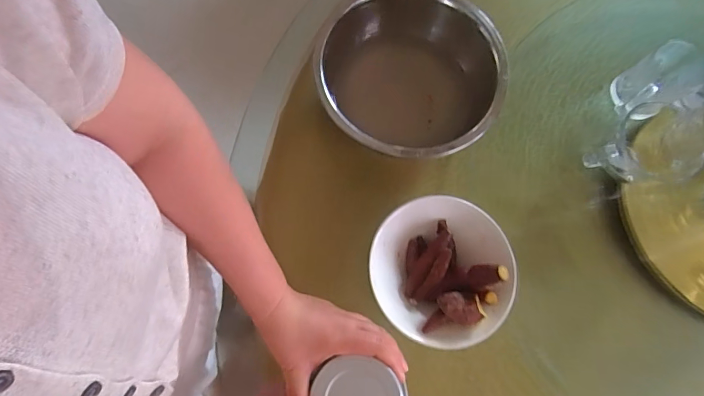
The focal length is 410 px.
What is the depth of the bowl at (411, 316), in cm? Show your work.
Edges: (442, 195), (442, 350)
True size ≈ 19.7 cm
Size in pixels = 350 − 195 = 155 px
Depth = focal length × true size ÷ size in pixels = 410 × 19.7 ÷ 155 = 52.1 cm
